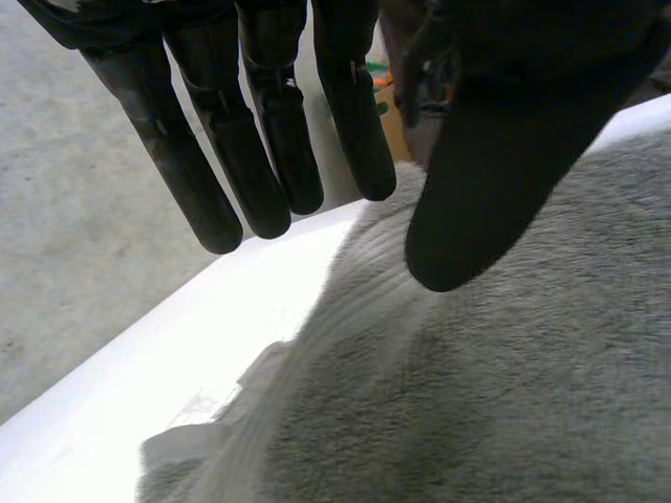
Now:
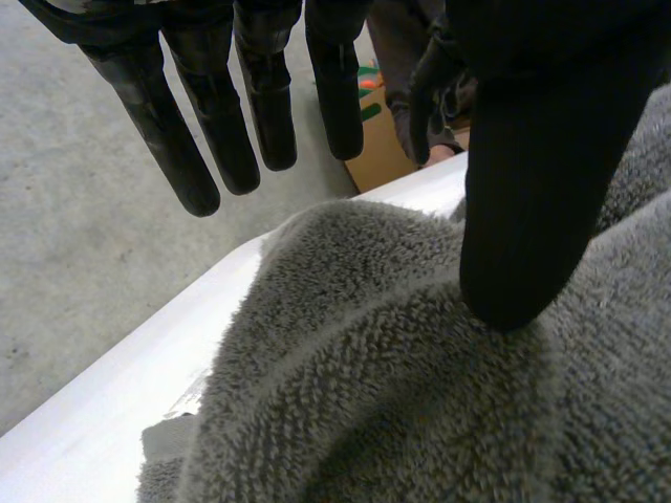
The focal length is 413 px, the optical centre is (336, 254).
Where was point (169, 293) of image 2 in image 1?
[167, 290]
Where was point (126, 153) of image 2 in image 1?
[128, 146]
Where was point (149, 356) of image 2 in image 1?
[144, 358]
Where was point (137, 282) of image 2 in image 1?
[135, 277]
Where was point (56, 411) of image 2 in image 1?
[49, 409]
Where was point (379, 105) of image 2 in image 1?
[386, 104]
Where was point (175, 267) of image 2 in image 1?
[174, 263]
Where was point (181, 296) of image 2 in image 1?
[179, 293]
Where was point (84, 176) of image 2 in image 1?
[85, 168]
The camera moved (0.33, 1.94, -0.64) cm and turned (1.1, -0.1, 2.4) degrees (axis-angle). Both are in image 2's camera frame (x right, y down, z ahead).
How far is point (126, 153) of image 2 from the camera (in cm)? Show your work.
Match in image 1: (128, 146)
Lens distortion: small
Corrected for the turn = (128, 146) rotated by (-1.1, 0.1, -2.4) degrees = (126, 163)
Parallax in y = 163 − 153 = 10 px
Pixels from centre = 163 − 254 = -91 px
Depth = (focal length × move down − pixels from centre × move ahead) ÷ parallax = (413 × 1.94 − (-91) × (-0.64)) ÷ 10 = (801.22 − 58.24) ÷ 10 = 742.98 ÷ 10 = 74.3 cm
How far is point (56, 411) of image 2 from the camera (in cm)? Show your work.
Match in image 1: (49, 409)
Lens distortion: small
Corrected for the turn = (49, 409) rotated by (-1.1, 0.1, -2.4) degrees = (55, 430)
Parallax in y = 430 − 411 = 19 px
Pixels from centre = 430 − 254 = 176 px
Depth = (focal length × move down − pixels from centre × move ahead) ÷ parallax = (413 × 1.94 − 176 × (-0.64)) ÷ 19 = (801.22 − (-112.64)) ÷ 19 = 913.86 ÷ 19 = 48.1 cm
